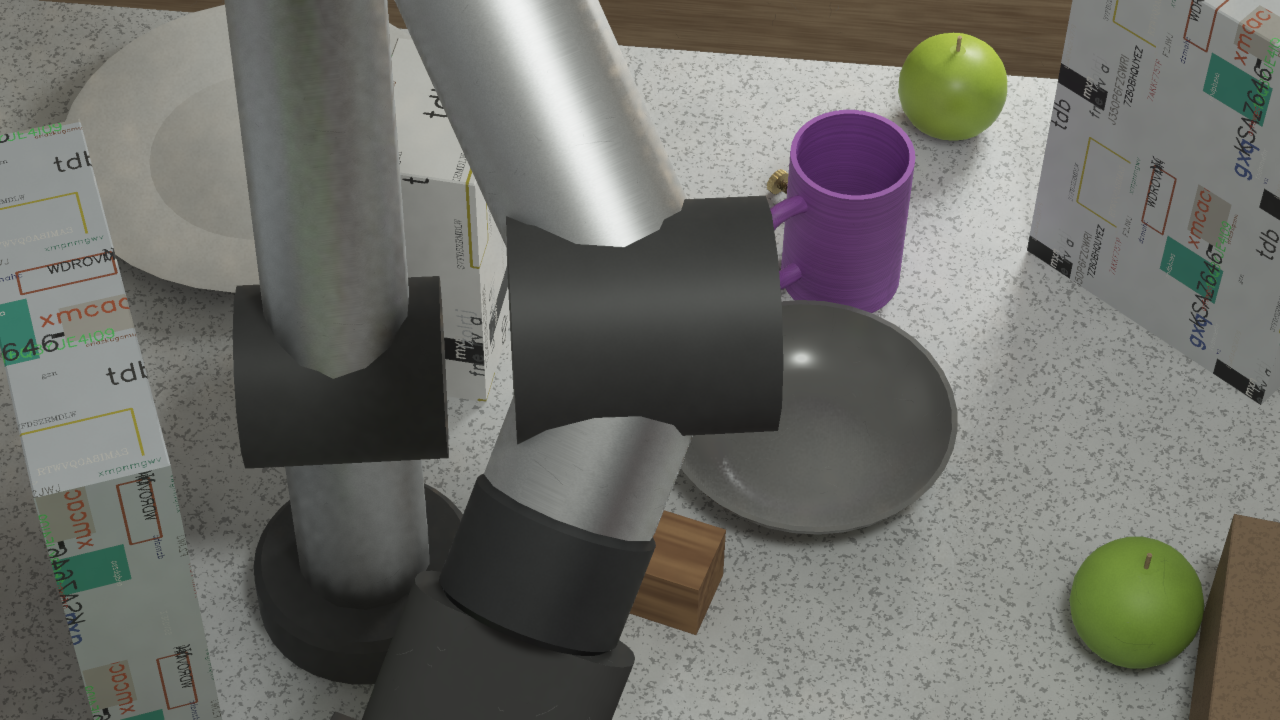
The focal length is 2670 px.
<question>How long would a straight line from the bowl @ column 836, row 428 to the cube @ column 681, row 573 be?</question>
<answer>0.5 feet</answer>
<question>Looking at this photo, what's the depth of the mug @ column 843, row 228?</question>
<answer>4.6 feet</answer>
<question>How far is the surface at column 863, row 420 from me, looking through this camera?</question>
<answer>4.6 feet</answer>
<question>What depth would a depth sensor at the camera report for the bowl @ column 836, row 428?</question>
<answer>4.6 feet</answer>
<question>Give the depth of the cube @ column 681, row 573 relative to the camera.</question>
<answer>4.3 feet</answer>
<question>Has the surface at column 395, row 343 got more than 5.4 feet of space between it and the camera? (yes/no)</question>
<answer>No</answer>
